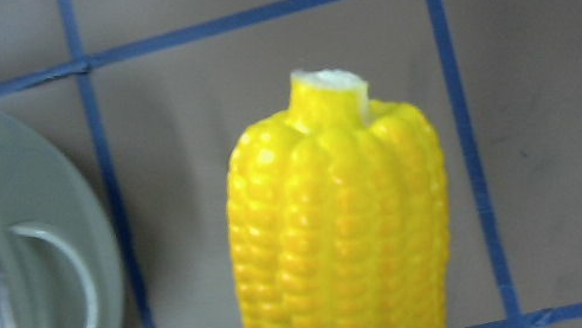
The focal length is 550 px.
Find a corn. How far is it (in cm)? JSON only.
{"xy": [340, 233], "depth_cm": 9.4}
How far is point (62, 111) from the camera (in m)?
0.381
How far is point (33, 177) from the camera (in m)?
0.298
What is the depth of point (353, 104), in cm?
10.0
